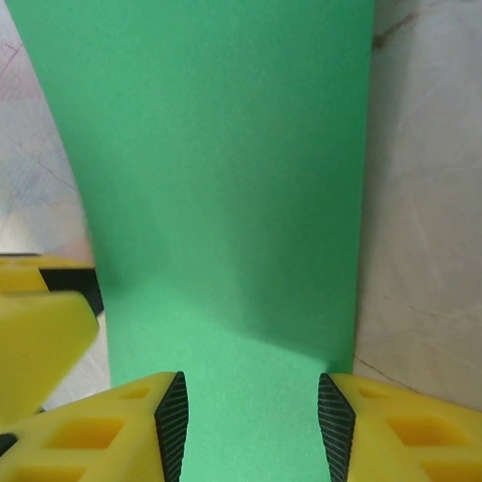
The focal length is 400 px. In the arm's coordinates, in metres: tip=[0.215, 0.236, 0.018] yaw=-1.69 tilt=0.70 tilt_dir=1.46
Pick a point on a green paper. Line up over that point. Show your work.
Green paper: at (209, 117)
Spot straight below the gripper: (277, 370)
Gap right in the picture ≈ -0.018 m
Gap up in the picture ≈ 0.059 m
Picture right, in the arm's axes = (cos(yaw), sin(yaw)) = (cos(-1.69), sin(-1.69)) = (-0.119, -0.993)
Picture up, in the arm's axes = (-sin(yaw), cos(yaw)) = (0.993, -0.119)
Move = gap right × picture right + gap up × picture up = -0.018 × (-0.119, -0.993) + 0.059 × (0.993, -0.119) = (0.061, 0.011) m
Goal = tip + move = (0.215, 0.236) + (0.061, 0.011) = (0.276, 0.247) m
Distance to move = √(0.061² + 0.011²) = 0.062 m
Lined up already (within 0.02 m)? 0.062 ≥ 0.02, so no
